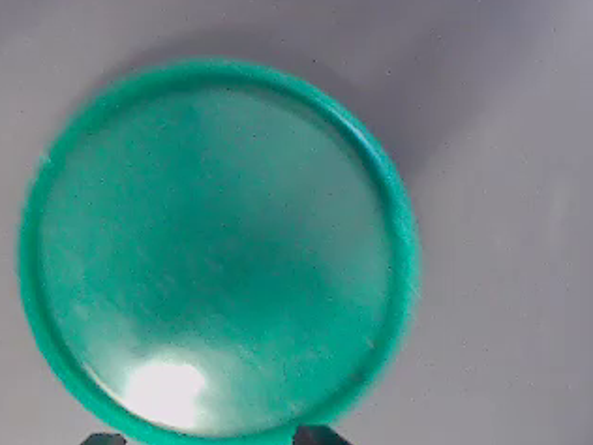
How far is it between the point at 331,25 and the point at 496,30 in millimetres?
48

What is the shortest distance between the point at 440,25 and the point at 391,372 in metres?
0.086

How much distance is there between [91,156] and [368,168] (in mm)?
59

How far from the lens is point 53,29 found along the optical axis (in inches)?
3.99

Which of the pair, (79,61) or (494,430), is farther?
(494,430)

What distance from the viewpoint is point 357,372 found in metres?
0.119

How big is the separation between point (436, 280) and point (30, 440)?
110 mm

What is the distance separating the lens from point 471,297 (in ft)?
0.414

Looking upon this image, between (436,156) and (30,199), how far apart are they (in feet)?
0.299

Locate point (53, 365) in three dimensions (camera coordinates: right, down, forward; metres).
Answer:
(-0.052, 0.033, 0.103)

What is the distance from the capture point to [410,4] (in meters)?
0.117

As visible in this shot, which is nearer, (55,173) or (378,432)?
(55,173)

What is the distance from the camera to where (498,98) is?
12.3 centimetres

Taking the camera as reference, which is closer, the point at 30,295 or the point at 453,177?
the point at 30,295

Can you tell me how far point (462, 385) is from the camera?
5.07 inches

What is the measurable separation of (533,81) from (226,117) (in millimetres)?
86

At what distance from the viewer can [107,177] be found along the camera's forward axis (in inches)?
4.14

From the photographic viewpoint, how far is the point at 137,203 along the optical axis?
4.21 inches

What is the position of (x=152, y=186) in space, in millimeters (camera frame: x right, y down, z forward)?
(-29, -7, 107)

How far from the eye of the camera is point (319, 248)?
115 mm

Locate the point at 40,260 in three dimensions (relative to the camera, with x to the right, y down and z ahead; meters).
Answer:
(-0.054, 0.009, 0.103)
